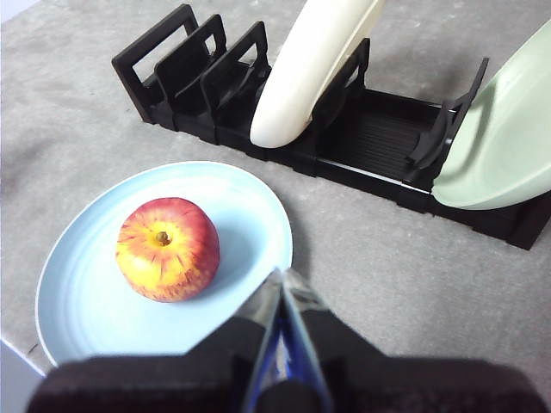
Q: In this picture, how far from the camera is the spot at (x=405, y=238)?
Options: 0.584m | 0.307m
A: 0.307m
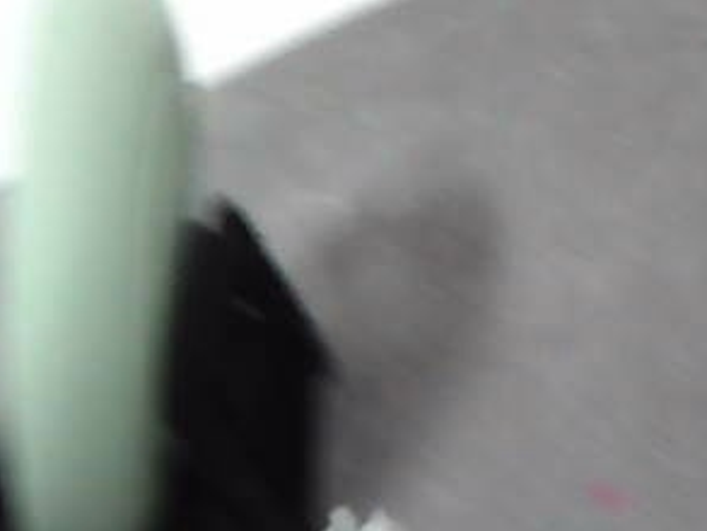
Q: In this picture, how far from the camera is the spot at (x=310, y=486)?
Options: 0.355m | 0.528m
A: 0.355m
